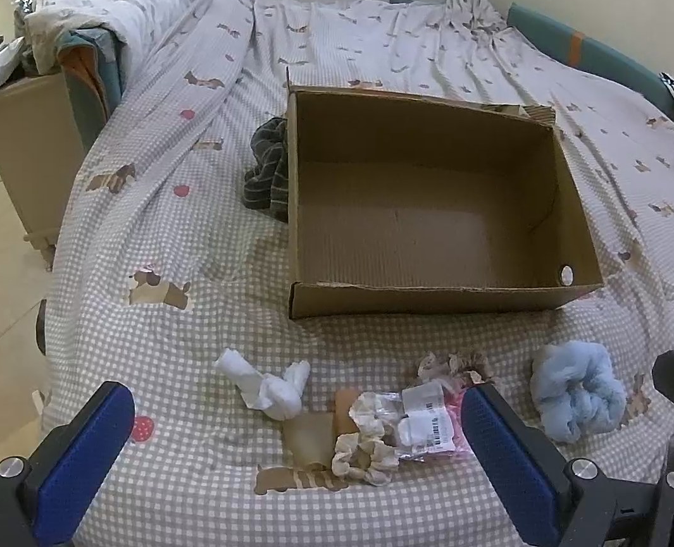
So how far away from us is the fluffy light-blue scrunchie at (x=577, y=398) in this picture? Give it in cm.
26.5 cm.
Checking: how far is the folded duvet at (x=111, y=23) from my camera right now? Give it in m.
Close to 0.433 m.
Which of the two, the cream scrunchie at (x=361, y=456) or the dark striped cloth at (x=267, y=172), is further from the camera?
That would be the dark striped cloth.
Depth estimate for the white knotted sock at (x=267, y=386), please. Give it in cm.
Close to 26.0 cm.
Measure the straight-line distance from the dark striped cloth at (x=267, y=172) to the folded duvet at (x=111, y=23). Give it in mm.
Estimated: 377 mm.
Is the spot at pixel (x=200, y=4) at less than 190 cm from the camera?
Yes.
